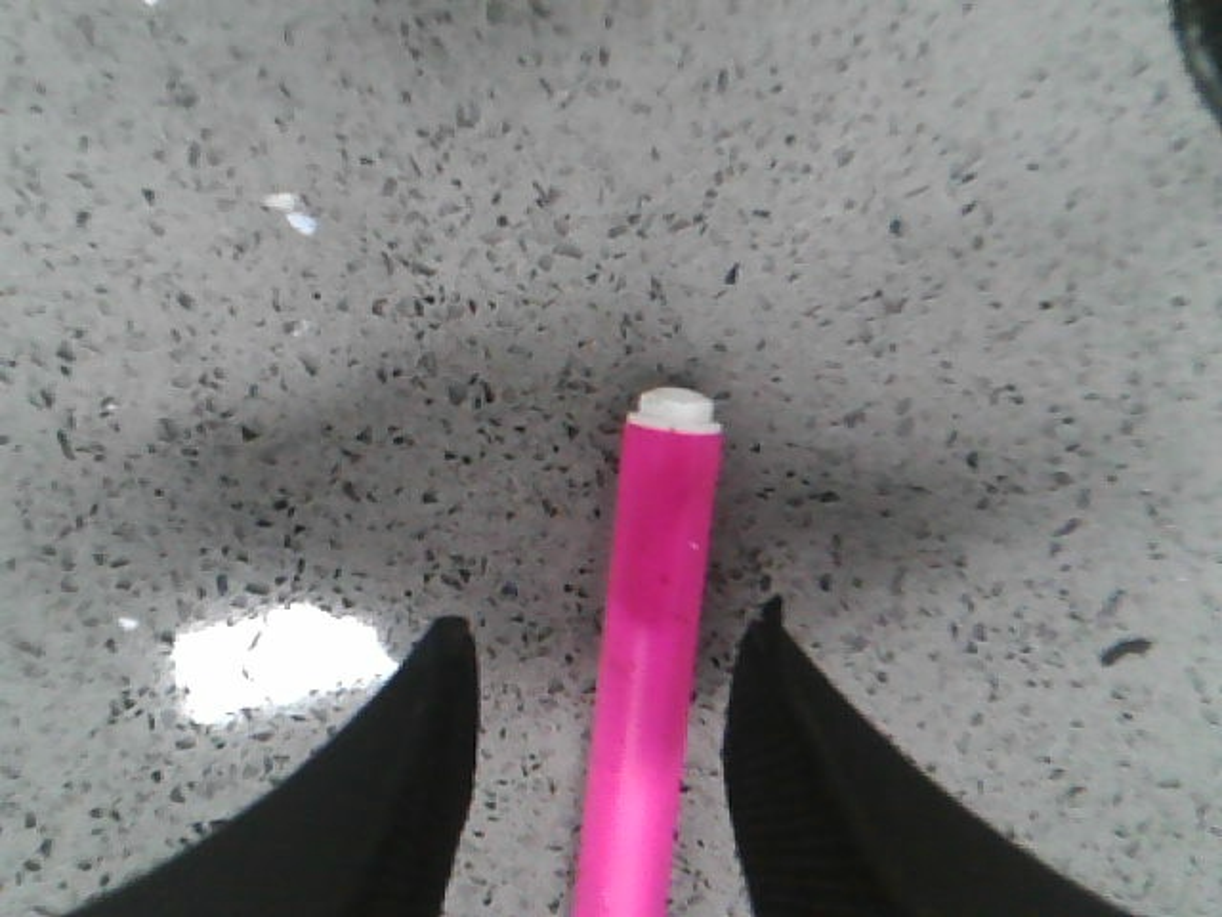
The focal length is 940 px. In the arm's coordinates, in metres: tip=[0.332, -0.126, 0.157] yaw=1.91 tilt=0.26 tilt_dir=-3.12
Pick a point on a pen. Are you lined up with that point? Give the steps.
Pen: at (655, 648)
Where the gripper would land: (581, 581)
Offset right in the image: about 0.011 m
Offset up in the image: about -0.007 m
Image right, in the arm's axes = (cos(yaw), sin(yaw)) = (cos(1.91), sin(1.91)) = (-0.333, 0.943)
Image up, in the arm's axes = (-sin(yaw), cos(yaw)) = (-0.943, -0.333)
Move = offset right * image right + offset up * image up = 0.011 * (-0.333, 0.943) + (-0.007) * (-0.943, -0.333) = (0.003, 0.013) m
Goal = tip + move = (0.332, -0.126) + (0.003, 0.013) = (0.335, -0.113) m
Length of the move = sqrt(0.003^2 + 0.013^2) = 0.013 m
Lined up (within 0.02 m)? 0.013 < 0.02, so yes
